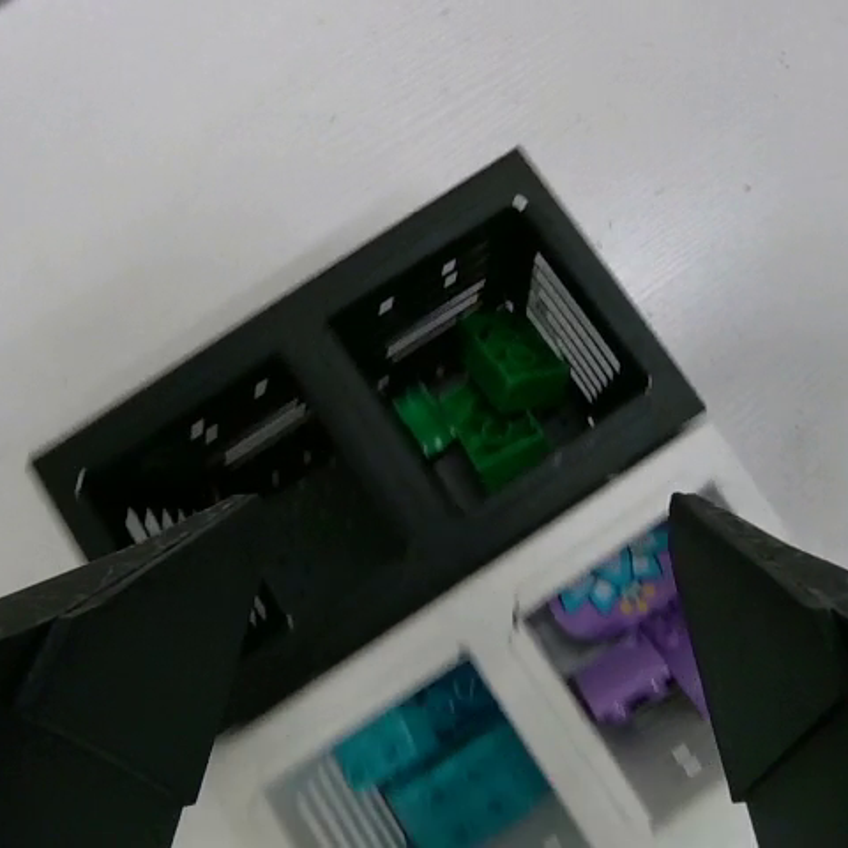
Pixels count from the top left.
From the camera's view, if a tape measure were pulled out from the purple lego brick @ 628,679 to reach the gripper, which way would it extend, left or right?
left
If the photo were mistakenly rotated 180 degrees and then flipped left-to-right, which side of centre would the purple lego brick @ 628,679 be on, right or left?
right
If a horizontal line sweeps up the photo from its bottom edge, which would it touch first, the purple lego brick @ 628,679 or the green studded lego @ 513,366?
the purple lego brick
